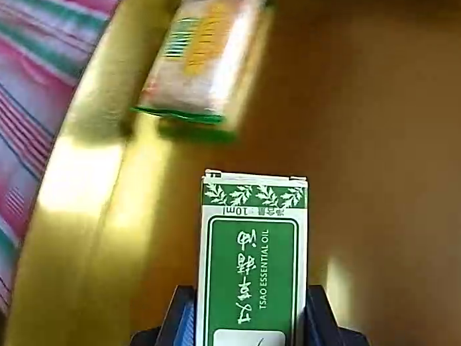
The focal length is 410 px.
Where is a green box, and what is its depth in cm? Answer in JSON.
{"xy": [250, 295], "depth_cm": 10.5}
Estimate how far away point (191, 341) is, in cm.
9.8
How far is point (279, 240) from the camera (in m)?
0.11
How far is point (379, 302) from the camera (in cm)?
15.5
